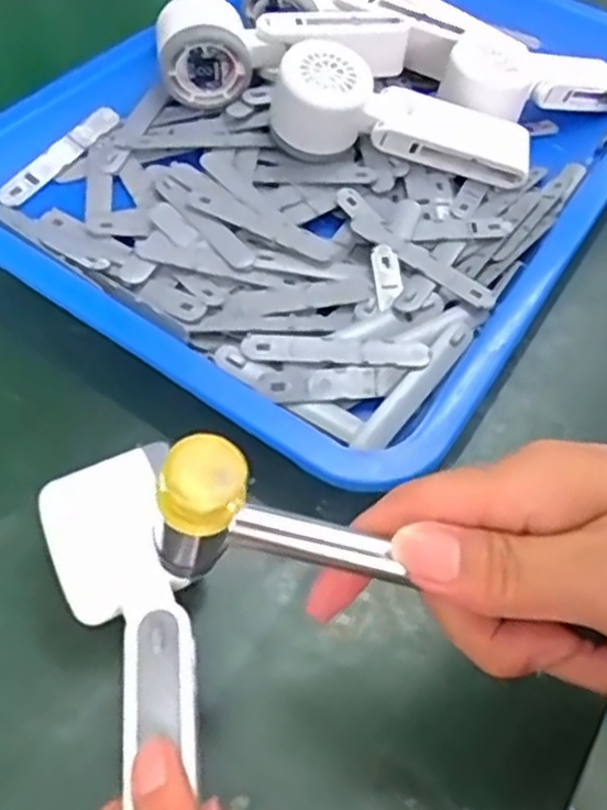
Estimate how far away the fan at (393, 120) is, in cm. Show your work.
Opposite edges: (272, 93), (529, 135)
True span: about 16.3 cm
Apparent span = sqrt((529 - 272)^2 + (135 - 93)^2) = 260 px
Focal length: about 760 px
Depth = focal length * true span / apparent span = 760 * 16.3 / 260 = 47.6 cm
